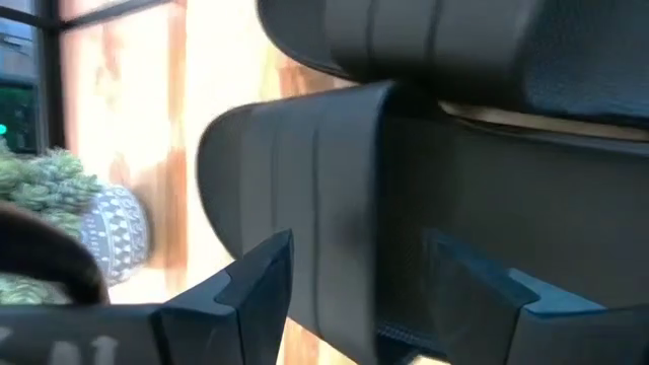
A hand sweeping in sideways from the left side of the frame would come level with which one first, the black slide near (445,193) or the potted plant near (70,223)?
=> the potted plant
If the potted plant near (70,223) and the black slide near (445,193) were slid sideways until both sat on one line of sight from the camera, which would block the view of the other, the black slide near (445,193) or the potted plant near (70,223)?
=> the black slide
If a lamp at the camera lit two equally pale objects, which would get more light, the potted plant near (70,223) or the black slide near (445,193)?
=> the black slide
Which side of the potted plant near (70,223), right or left in the camera view, faces away from the black slide near (445,193)?
=> left
